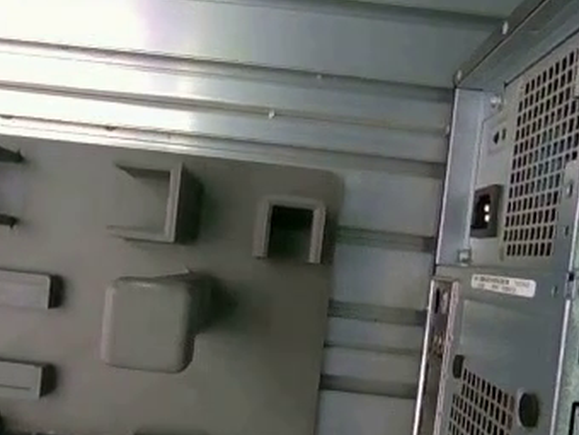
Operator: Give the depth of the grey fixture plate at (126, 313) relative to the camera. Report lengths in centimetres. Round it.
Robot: I'd estimate 21 centimetres.
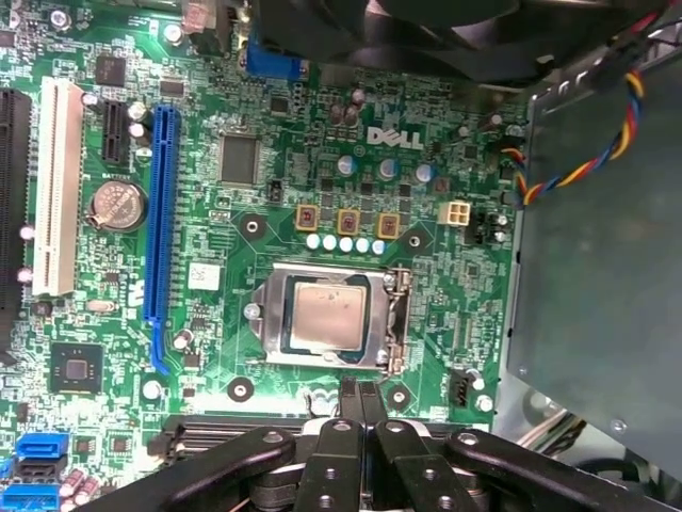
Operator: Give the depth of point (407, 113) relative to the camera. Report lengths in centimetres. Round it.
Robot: I'd estimate 20 centimetres.
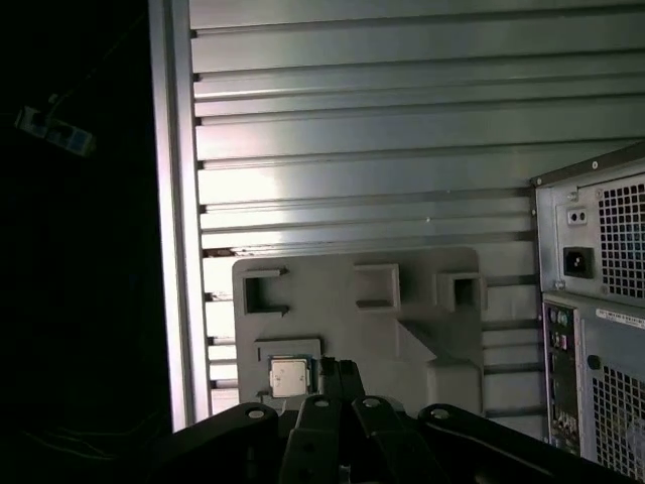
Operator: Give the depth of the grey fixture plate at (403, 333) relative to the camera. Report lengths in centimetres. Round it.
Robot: I'd estimate 33 centimetres.
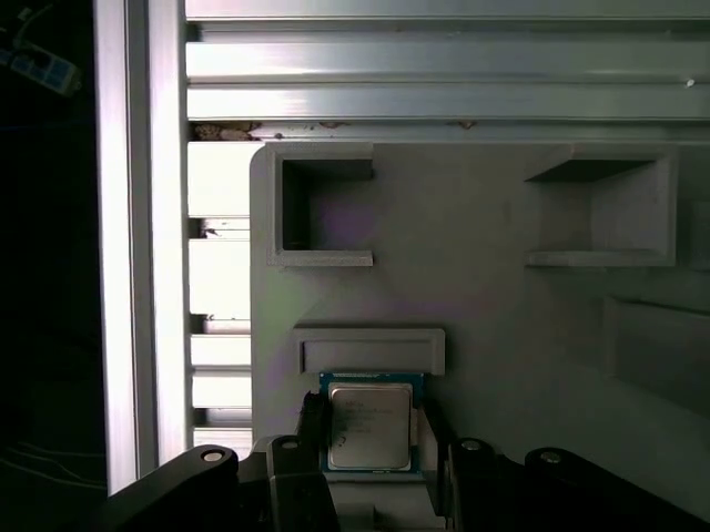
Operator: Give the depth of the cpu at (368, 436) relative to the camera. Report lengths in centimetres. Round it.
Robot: I'd estimate 16 centimetres.
